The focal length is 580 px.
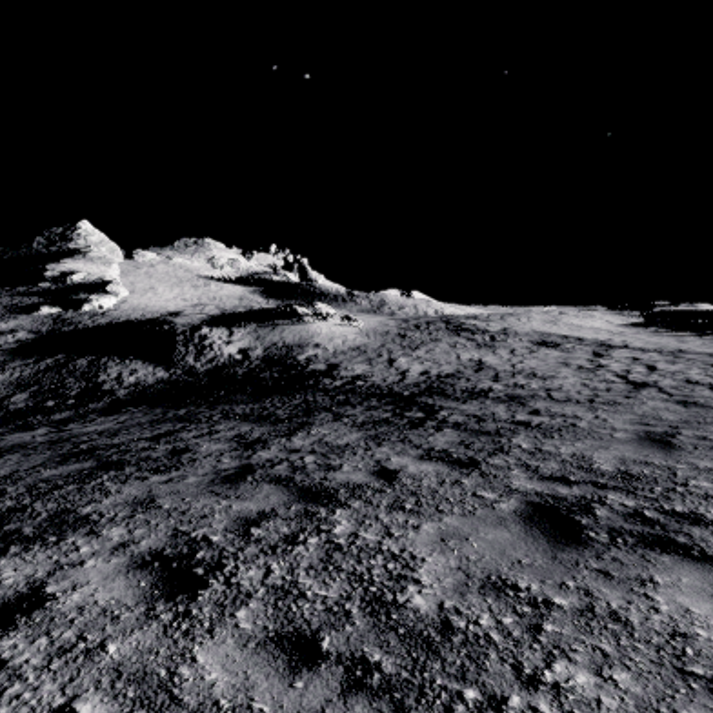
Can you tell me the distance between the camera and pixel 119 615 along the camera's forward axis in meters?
3.75

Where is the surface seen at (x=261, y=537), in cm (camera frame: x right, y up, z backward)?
(-81, -154, -507)

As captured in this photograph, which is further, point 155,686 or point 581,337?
point 581,337

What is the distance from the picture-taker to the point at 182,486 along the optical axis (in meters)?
7.08

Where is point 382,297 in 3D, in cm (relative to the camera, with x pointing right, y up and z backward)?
(342, 749, -7285)

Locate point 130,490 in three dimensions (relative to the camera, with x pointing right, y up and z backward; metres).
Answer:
(-2.68, -1.58, -7.09)

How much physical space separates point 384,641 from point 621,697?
1201mm

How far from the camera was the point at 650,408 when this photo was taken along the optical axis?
1136cm

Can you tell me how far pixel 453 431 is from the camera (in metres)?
9.80

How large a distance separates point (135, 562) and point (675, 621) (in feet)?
12.3

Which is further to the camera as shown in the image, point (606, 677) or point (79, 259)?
point (79, 259)

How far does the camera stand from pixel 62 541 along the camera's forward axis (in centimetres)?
526

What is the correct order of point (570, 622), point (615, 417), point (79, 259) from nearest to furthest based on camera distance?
point (570, 622)
point (615, 417)
point (79, 259)

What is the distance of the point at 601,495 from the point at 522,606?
2.65 metres

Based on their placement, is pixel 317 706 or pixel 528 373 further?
pixel 528 373

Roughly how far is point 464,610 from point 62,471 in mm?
7055

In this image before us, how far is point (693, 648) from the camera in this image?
3030 millimetres

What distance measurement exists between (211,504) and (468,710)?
4040mm

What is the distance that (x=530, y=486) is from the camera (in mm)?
6244

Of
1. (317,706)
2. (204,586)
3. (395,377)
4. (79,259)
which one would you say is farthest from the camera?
(79,259)

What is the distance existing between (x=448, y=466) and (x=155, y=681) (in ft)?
15.9

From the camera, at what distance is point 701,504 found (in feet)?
17.6

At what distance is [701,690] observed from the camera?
2688 mm
